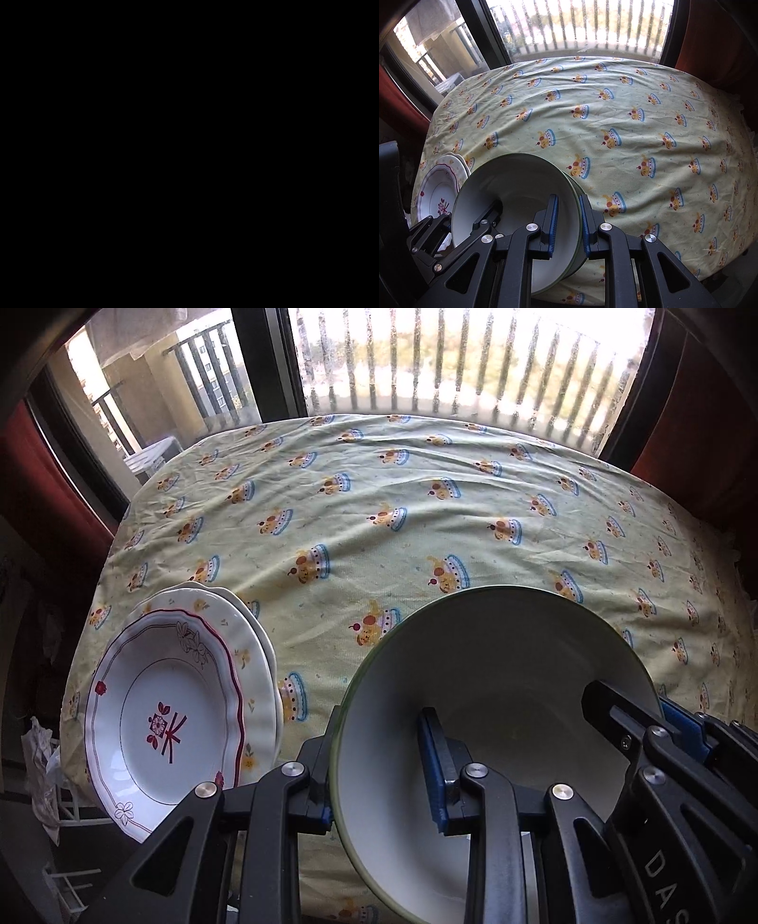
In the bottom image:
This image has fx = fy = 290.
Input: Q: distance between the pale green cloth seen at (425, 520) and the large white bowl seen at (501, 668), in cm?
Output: ~19.0 cm
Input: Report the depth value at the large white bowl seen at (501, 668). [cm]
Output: ~11.5 cm
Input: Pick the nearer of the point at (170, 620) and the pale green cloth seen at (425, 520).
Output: the point at (170, 620)
